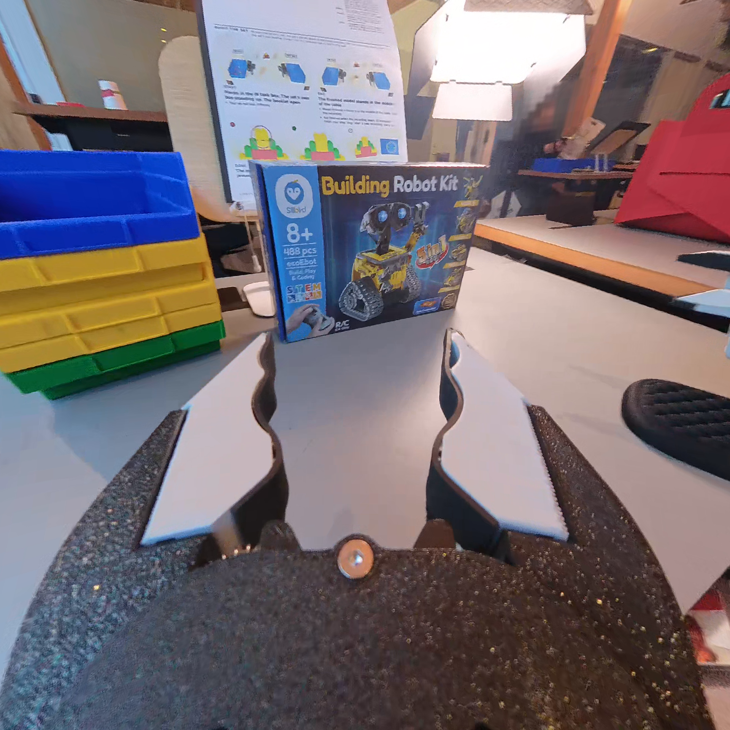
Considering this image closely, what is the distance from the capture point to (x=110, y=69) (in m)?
2.594

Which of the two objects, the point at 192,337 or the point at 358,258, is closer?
the point at 192,337

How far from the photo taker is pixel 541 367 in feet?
1.373

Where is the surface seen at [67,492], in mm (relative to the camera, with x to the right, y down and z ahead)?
(-247, 106, 254)

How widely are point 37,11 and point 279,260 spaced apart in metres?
3.925

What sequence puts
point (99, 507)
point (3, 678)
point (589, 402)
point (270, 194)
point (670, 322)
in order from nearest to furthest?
1. point (99, 507)
2. point (3, 678)
3. point (270, 194)
4. point (589, 402)
5. point (670, 322)

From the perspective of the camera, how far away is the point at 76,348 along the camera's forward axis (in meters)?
0.316

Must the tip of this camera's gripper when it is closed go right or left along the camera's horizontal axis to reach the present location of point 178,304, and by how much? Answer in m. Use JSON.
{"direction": "left", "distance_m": 0.215}

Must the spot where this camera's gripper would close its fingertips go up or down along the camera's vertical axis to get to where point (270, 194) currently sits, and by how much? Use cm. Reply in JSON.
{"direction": "up", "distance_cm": 17.3}

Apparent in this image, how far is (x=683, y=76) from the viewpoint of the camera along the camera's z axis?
442.7 cm

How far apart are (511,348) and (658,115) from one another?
6.794 metres

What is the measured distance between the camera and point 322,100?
1.529 ft

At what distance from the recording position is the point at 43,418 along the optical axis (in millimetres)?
321

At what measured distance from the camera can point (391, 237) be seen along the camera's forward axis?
0.424 metres

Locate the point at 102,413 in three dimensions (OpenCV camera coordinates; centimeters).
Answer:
(-28.1, 5.2, 32.8)

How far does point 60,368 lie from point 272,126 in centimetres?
42.0

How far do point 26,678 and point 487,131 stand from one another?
142.2cm

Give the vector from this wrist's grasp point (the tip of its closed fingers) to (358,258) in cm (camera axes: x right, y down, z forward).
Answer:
(-0.9, -13.1, 26.6)

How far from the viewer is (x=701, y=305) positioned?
0.246 m

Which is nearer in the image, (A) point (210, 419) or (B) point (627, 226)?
(A) point (210, 419)

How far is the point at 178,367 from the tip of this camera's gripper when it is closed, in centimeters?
34.4

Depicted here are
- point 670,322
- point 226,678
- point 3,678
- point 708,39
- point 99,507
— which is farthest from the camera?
point 708,39

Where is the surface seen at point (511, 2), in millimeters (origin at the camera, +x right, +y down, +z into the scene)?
(206, -511, 431)

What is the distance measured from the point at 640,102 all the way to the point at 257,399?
22.276ft

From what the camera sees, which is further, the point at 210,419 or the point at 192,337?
the point at 192,337

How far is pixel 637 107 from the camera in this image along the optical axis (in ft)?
14.088

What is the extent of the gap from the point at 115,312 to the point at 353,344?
28.0cm
